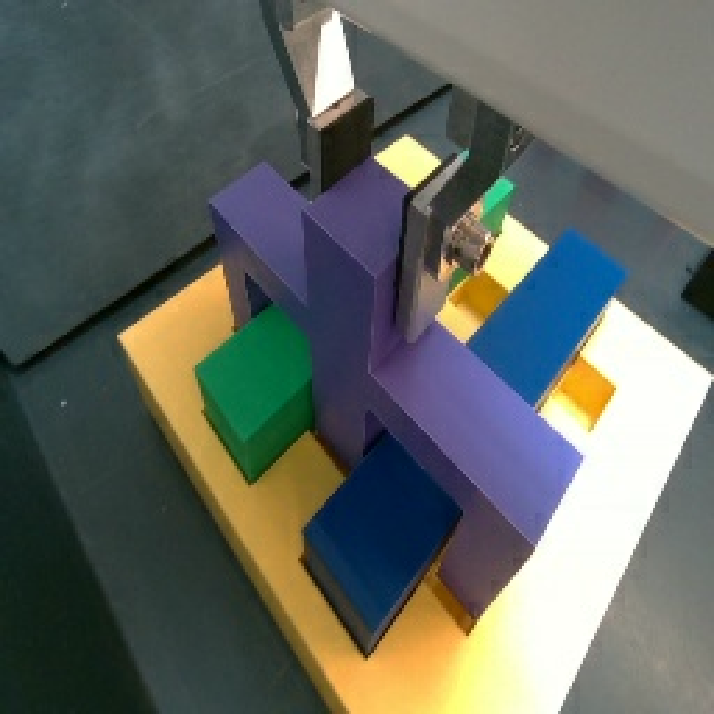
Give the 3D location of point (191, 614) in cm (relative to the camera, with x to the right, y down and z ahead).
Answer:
(-7.8, 9.5, 21.5)

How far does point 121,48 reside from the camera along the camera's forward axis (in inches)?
11.61

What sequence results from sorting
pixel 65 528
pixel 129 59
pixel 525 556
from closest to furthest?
pixel 525 556 < pixel 65 528 < pixel 129 59

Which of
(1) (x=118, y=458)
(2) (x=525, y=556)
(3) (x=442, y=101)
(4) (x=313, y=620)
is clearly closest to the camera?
(2) (x=525, y=556)

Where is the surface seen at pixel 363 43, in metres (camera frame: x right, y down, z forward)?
(0.014, -0.222, 0.404)

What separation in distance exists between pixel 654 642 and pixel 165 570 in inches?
9.98

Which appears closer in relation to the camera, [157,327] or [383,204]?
[383,204]

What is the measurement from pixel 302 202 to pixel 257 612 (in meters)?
0.151

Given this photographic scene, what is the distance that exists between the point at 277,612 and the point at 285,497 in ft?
0.126

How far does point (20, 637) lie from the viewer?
0.520 feet

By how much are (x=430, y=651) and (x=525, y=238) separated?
203 millimetres

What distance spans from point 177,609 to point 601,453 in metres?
0.217

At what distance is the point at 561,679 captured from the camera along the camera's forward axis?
6.46 inches

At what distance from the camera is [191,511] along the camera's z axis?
0.239 m

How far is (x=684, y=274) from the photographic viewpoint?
1.178 feet

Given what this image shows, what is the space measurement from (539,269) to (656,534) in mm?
138

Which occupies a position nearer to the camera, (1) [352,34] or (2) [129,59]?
(2) [129,59]

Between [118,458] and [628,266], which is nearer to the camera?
[118,458]

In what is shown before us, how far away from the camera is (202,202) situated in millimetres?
330

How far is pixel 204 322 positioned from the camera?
23.5cm

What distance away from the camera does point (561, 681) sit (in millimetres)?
163

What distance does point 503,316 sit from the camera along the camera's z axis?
211mm

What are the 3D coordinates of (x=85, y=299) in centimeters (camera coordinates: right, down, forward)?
(-17.6, -3.0, 29.0)
